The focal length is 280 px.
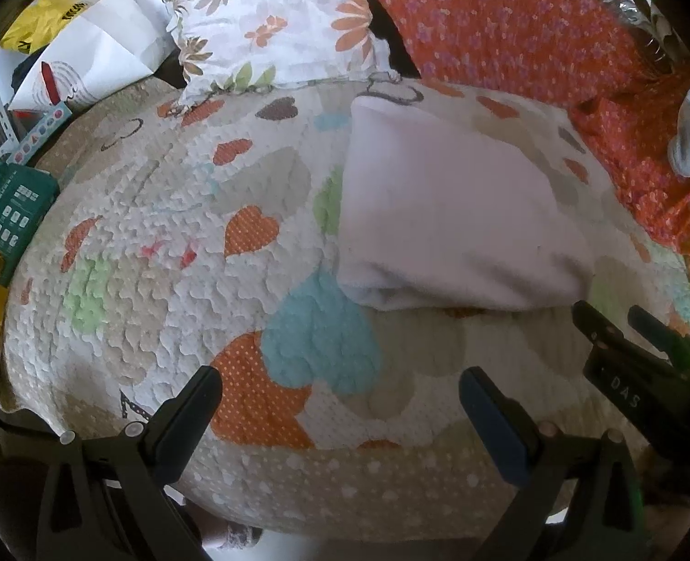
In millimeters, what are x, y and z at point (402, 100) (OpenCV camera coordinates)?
(94, -293, 383)

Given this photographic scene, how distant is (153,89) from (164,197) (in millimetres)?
542

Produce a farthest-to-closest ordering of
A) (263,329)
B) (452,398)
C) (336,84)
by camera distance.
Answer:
(336,84) > (263,329) > (452,398)

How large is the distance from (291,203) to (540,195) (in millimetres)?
250

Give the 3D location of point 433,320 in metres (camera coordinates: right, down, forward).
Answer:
(0.064, 0.028, 0.194)

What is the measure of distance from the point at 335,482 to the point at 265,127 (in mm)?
425

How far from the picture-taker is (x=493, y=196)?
0.213m

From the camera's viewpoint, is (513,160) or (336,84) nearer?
(513,160)

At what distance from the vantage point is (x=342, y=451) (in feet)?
0.519

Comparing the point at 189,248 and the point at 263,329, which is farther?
the point at 189,248

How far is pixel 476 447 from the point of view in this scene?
0.151 meters

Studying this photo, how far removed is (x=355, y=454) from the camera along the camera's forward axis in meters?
0.157

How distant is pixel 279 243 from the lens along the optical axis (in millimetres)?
237

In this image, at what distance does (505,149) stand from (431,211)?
0.199m

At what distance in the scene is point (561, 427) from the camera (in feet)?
0.483

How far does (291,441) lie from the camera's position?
16.2cm

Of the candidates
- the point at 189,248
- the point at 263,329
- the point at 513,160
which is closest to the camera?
the point at 263,329

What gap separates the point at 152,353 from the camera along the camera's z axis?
0.603 ft

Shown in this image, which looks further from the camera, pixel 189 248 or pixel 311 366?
pixel 189 248

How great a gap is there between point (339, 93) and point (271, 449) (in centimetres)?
49.0

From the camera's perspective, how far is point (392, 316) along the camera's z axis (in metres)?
0.197

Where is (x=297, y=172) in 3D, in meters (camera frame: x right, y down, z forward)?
(-0.052, -0.119, 0.291)

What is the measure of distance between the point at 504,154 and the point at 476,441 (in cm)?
30.3
